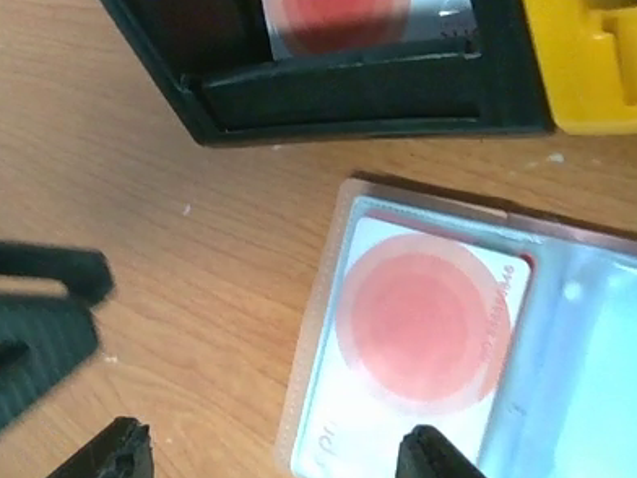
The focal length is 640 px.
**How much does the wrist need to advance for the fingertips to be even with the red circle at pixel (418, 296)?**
Approximately 8.6 cm

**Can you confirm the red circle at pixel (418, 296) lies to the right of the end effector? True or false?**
True

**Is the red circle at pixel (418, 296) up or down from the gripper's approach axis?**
Down

